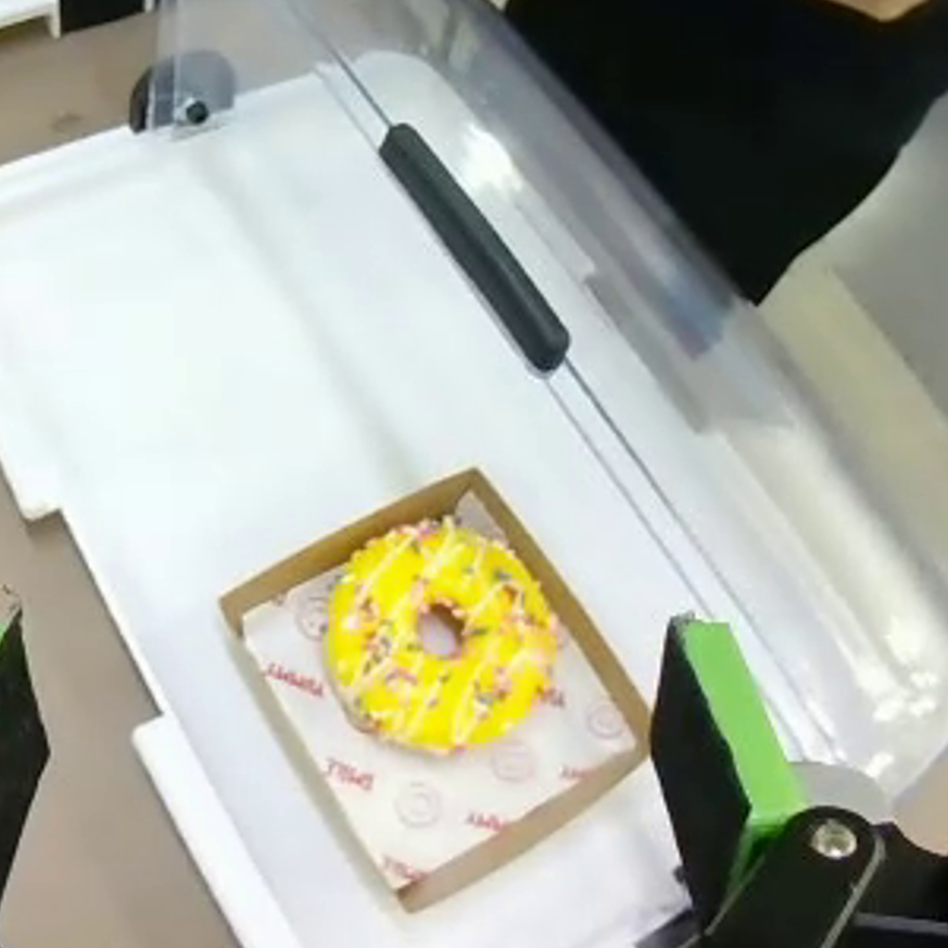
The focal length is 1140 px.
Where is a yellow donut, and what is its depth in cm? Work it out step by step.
Position in the image: (418, 699)
Edges: (415, 524), (460, 747)
Span in the image = sqrt((460 - 415)**2 + (747 - 524)**2) = 227 px
Physical span ~ 9.2 cm
Depth = focal length * physical span / span in the image = 1140 * 9.2 / 227 = 46.2 cm
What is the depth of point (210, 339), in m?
0.53
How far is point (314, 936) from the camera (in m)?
0.39
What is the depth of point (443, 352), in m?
0.55
